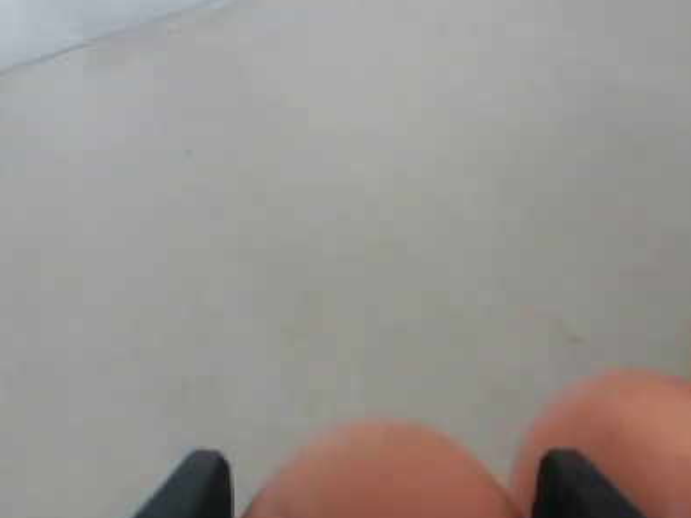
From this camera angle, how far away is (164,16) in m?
0.607

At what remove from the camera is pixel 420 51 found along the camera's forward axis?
453 millimetres

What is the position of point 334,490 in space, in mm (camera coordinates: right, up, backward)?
(-1, -26, -98)

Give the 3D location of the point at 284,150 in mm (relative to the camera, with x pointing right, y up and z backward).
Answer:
(-27, 49, -397)

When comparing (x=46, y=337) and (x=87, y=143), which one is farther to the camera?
(x=87, y=143)

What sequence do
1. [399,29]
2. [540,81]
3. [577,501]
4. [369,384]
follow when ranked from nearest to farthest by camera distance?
[577,501]
[369,384]
[540,81]
[399,29]

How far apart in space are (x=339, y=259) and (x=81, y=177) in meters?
0.173

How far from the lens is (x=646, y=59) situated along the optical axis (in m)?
0.385

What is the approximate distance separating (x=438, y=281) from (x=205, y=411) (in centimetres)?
8.6

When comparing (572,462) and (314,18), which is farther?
(314,18)

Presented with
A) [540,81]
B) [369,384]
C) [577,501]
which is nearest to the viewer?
[577,501]

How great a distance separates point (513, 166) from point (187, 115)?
193mm

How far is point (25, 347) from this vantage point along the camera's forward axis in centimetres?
31.5

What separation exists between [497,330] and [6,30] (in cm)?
44.9

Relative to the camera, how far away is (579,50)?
410 mm

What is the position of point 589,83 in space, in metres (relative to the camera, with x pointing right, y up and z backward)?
(0.107, 0.077, -0.379)

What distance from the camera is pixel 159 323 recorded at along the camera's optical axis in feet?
1.011

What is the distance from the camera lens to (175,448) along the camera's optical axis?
25.3 cm

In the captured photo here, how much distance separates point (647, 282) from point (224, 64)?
12.45 inches

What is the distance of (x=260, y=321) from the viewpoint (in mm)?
293

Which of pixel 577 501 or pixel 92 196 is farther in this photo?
pixel 92 196

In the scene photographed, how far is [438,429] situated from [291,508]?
139mm

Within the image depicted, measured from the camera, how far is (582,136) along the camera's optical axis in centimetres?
34.4
